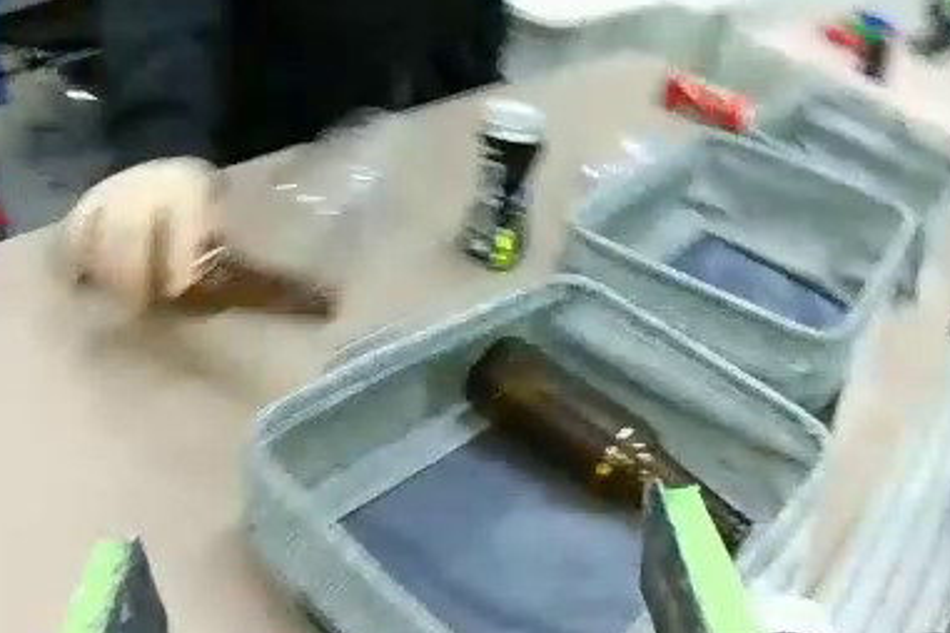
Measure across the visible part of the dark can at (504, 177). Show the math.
True size: about 13.3 cm
Edges: (488, 264), (519, 103)
Apparent size = sqrt((519 - 488)^2 + (264 - 103)^2) = 164 px
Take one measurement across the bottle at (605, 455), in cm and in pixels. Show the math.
True size: about 5.3 cm
Edges: (586, 484), (634, 414)
Apparent size = sqrt((634 - 586)^2 + (484 - 414)^2) = 85 px
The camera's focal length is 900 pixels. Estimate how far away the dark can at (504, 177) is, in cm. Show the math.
Distance from the camera = focal length * true size / apparent size = 900 * 13.3 / 164 = 73.0 cm
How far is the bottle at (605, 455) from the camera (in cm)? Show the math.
Distance from the camera = focal length * true size / apparent size = 900 * 5.3 / 85 = 56.1 cm
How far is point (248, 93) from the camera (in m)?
0.99
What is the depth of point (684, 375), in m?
0.54
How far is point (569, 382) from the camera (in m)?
0.55
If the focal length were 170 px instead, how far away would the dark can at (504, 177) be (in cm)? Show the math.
Distance from the camera = focal length * true size / apparent size = 170 * 13.3 / 164 = 13.8 cm
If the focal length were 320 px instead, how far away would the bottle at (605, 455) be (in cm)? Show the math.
Distance from the camera = focal length * true size / apparent size = 320 * 5.3 / 85 = 20.0 cm
